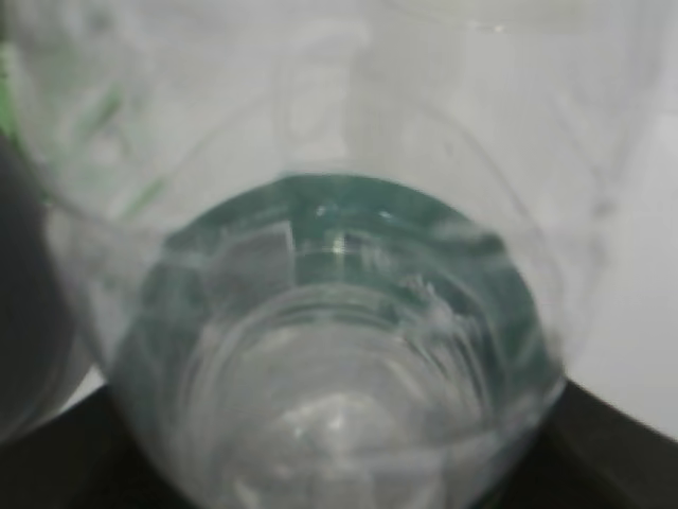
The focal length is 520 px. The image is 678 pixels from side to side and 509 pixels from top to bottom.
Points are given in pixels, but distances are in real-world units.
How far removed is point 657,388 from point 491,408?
9.7 cm

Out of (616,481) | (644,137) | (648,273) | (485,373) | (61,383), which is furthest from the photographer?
(644,137)

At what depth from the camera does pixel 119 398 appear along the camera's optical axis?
0.263 ft

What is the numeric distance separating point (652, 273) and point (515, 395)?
140mm

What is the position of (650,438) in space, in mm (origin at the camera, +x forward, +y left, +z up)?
(70, -41, -27)

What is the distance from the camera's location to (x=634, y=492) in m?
0.056

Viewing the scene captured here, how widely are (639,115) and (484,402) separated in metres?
0.243

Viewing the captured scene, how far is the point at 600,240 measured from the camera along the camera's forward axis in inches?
8.24

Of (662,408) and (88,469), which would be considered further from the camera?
(662,408)

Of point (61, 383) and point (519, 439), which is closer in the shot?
point (519, 439)

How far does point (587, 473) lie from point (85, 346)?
5.51 inches

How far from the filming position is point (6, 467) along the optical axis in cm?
6.2

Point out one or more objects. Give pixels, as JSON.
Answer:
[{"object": "bottle", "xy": [339, 339]}]

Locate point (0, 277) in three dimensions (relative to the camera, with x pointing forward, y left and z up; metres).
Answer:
(0.115, 0.075, -0.009)

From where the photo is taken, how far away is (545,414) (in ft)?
0.251

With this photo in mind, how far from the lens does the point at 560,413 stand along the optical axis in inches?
3.01

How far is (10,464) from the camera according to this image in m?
0.062

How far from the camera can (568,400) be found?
0.080 metres
